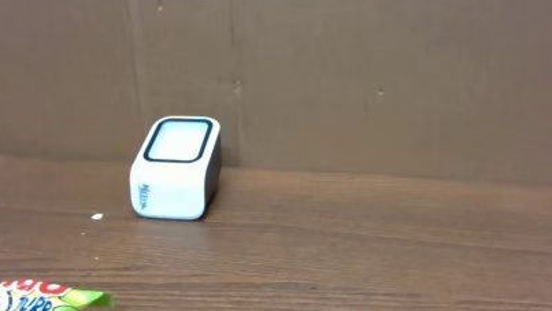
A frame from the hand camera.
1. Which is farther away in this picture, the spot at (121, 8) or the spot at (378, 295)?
The spot at (121, 8)
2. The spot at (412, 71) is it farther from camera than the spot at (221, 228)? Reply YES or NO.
YES
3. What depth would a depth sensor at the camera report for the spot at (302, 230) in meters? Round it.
~0.49 m
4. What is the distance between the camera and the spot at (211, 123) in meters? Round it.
~0.57 m
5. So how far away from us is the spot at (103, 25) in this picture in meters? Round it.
~0.63 m
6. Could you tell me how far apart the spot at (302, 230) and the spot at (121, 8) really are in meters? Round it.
~0.39 m
